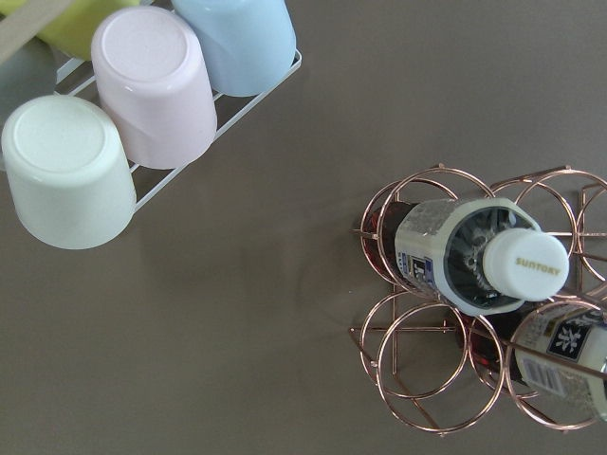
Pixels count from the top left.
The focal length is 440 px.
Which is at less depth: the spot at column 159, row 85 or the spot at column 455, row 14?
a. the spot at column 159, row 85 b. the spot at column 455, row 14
a
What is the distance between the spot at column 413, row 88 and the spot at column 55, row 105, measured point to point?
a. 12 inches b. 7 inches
a
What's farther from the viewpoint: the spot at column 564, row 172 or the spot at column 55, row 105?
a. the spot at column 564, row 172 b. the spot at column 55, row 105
a
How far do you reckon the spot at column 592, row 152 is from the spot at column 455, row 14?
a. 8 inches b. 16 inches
a
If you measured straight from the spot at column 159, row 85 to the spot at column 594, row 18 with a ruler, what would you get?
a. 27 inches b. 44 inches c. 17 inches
c
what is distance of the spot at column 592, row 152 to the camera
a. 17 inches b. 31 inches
a
